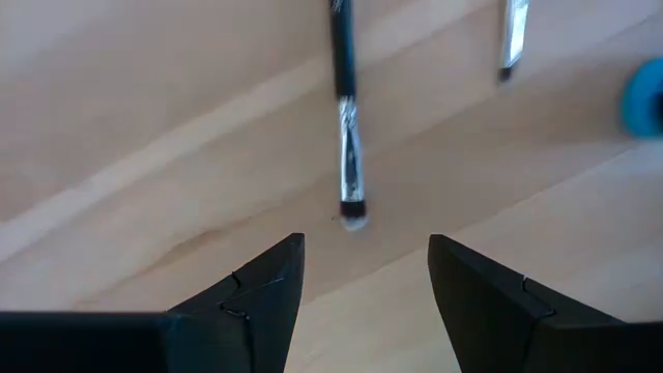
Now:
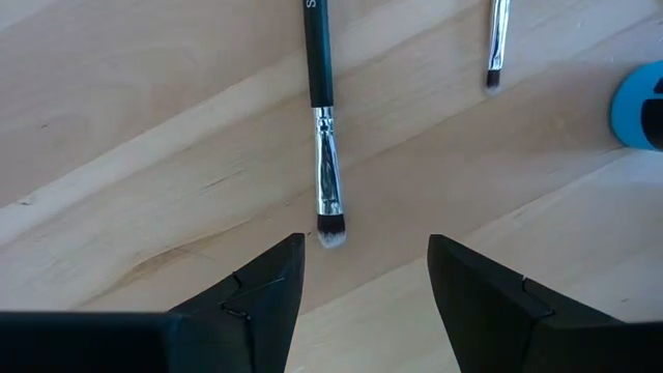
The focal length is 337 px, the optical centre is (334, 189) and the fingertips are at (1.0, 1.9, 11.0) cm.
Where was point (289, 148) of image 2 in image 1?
[314, 138]
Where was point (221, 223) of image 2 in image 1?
[252, 207]
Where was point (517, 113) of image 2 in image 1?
[530, 105]
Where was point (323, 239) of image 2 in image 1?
[346, 222]
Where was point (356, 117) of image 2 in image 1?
[377, 109]
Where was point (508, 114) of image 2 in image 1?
[521, 106]
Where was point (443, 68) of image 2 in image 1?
[460, 63]
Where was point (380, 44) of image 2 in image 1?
[400, 41]
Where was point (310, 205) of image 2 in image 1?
[334, 191]
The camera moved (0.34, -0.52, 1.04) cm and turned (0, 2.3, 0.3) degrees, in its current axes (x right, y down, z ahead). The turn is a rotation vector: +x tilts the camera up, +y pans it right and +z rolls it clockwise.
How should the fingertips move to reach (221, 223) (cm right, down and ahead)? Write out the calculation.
In image 1: (252, 207)
Lens distortion: small
Without the rotation = (252, 207) rotated by (0, -2.3, -0.3) degrees = (238, 208)
Disparity in x = 238 - 221 = 17 px
Pixels from centre = 238 - 334 = -96 px
Depth = (focal length × move right - pixels from centre × move ahead) / disparity = (337 × 0.34 - (-96) × 1.04) / 17 = (114.58 - (-99.84)) / 17 = 214.42 / 17 = 12.6 cm
Right of the camera = (x - centre x) × depth / focal length = (221 - 334) × 12.6 / 337 = -4.2 cm
Down from the camera = (y - centre y) × depth / focal length = (223 - 189) × 12.6 / 337 = 1.3 cm
Offset = (right, down, depth) - fingertips = (-4.2, 1.3, 12.6) - (1.0, 1.9, 11.0) = (-5.2, -0.6, 1.6) cm
If I closed now, would that point be between the fingertips? no
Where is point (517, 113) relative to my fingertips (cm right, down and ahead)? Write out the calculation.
In image 1: (530, 105)
Lens distortion: small
Without the rotation = (530, 105) rotated by (0, -2.3, -0.3) degrees = (512, 106)
Disparity in y = 106 - 113 = -7 px, too small to triangulate
Estimated depth ≈ 12.9 cm
Right of the camera = (x - centre x) × depth / focal length = (517 - 334) × 12.9 / 337 = 7.0 cm
Down from the camera = (y - centre y) × depth / focal length = (113 - 189) × 12.9 / 337 = -2.9 cm
Offset = (right, down, depth) - fingertips = (7.0, -2.9, 12.9) - (1.0, 1.9, 11.0) = (6.0, -4.8, 1.9) cm
If I closed now, would that point be between the fingertips? no
